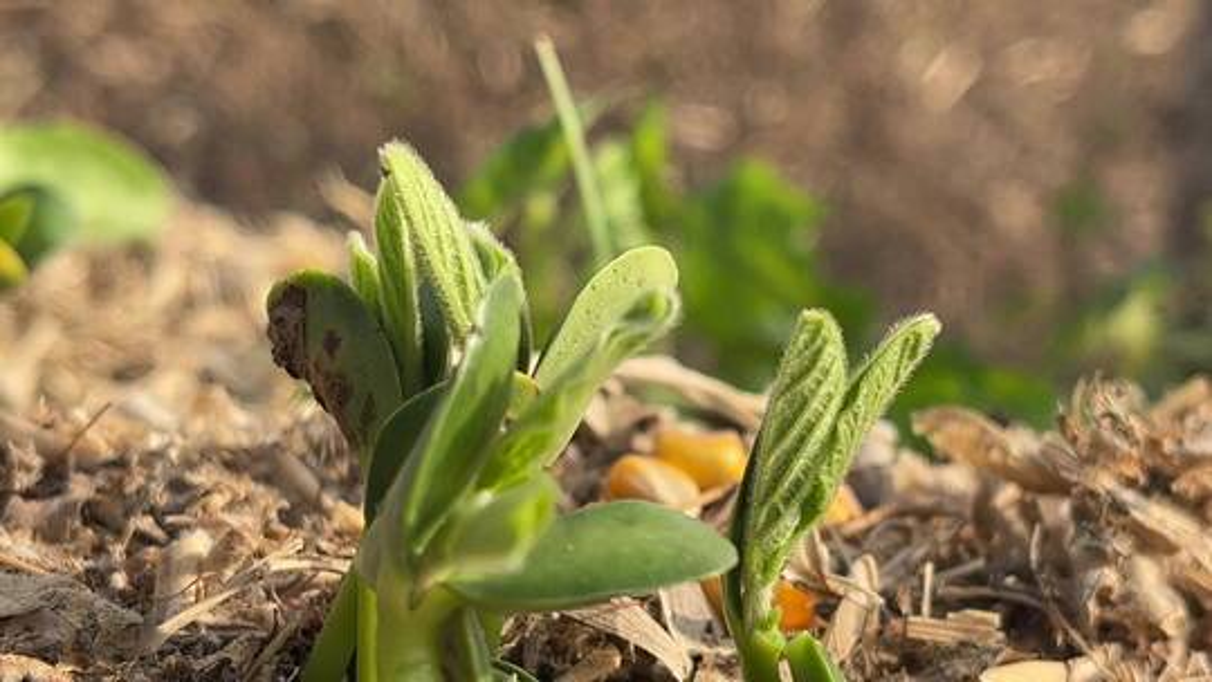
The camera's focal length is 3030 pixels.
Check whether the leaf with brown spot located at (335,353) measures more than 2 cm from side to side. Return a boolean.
False
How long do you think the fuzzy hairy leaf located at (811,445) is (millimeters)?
31 mm
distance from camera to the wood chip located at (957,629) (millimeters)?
315 mm
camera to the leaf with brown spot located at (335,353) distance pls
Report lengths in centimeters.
28.1 cm
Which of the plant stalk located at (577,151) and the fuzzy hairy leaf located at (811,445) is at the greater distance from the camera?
The plant stalk
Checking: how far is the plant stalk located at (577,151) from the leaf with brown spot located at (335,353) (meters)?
0.159 m
